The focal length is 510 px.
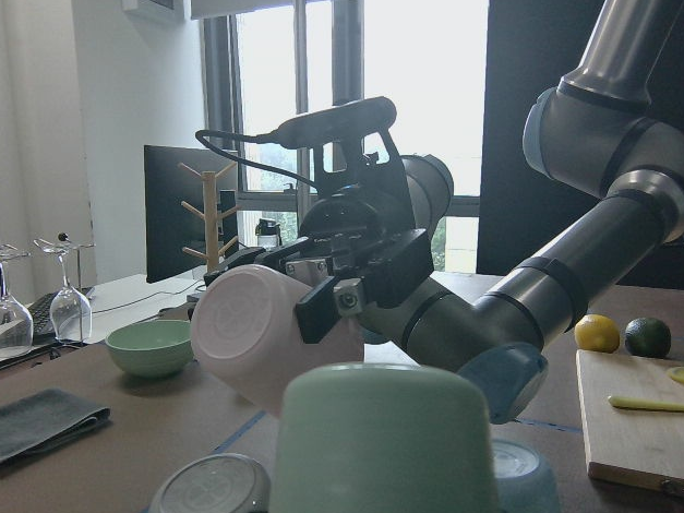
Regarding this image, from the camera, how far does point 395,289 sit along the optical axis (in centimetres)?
30.4

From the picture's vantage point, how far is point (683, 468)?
0.482 m

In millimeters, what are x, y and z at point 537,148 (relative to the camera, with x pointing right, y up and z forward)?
(240, 132, 626)

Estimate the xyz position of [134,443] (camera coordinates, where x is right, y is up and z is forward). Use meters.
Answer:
(-0.230, -0.208, 0.561)

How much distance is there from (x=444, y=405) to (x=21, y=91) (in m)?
2.691

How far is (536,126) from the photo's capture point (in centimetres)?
62.3

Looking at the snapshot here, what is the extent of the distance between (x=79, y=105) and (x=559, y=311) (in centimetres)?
232.3

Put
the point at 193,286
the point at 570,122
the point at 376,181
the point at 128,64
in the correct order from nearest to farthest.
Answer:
the point at 376,181, the point at 570,122, the point at 193,286, the point at 128,64

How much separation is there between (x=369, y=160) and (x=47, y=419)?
1.617ft

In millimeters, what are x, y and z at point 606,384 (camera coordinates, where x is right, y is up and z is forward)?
(346, -168, 664)

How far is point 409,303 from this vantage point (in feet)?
1.331

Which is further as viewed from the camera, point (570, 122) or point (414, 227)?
point (570, 122)

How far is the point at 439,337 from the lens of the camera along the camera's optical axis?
394 mm

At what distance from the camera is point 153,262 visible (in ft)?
3.833

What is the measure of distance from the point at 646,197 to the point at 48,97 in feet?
8.022

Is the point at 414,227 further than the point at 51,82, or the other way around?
the point at 51,82

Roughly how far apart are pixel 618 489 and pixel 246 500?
40.9 centimetres

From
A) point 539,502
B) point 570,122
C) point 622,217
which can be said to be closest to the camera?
point 539,502

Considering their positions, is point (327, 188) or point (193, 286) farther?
point (193, 286)

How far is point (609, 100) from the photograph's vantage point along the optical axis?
560mm

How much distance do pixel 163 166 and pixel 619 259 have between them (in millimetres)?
1001

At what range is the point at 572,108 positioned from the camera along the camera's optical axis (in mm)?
585

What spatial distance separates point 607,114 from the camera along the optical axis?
22.10 inches
